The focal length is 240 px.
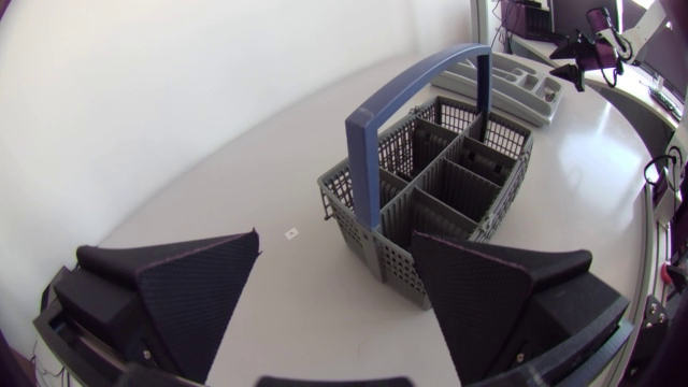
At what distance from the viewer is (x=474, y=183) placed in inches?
8.66

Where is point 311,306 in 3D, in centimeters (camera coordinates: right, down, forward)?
(-2.7, 15.5, 25.8)

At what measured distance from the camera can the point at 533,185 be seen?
29.1 centimetres

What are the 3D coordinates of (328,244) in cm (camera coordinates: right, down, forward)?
(-0.7, 9.3, 31.8)

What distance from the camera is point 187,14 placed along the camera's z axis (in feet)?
1.29

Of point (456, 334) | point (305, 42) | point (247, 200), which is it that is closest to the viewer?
point (456, 334)

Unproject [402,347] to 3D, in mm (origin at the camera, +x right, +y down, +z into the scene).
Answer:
(71, 178, 199)

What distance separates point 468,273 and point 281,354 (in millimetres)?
255

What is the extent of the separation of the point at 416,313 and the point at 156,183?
0.65 meters

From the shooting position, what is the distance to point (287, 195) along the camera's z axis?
407 mm

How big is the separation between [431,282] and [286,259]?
10.38 inches

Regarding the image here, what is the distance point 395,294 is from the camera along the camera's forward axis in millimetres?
247

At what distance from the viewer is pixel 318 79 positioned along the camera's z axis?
0.70 metres

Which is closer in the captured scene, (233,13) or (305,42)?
(233,13)

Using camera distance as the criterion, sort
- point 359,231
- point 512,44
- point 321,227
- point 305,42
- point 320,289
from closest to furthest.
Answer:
point 359,231
point 320,289
point 321,227
point 305,42
point 512,44

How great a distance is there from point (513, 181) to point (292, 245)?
284mm

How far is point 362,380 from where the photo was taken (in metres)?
0.18

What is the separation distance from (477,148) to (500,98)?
0.987 ft

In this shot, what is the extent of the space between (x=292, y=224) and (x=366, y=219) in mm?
194

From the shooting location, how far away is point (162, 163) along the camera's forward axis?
51.8 cm

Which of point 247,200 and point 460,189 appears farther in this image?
point 247,200

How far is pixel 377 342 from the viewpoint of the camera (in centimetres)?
21.0

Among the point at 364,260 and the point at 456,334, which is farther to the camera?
the point at 364,260
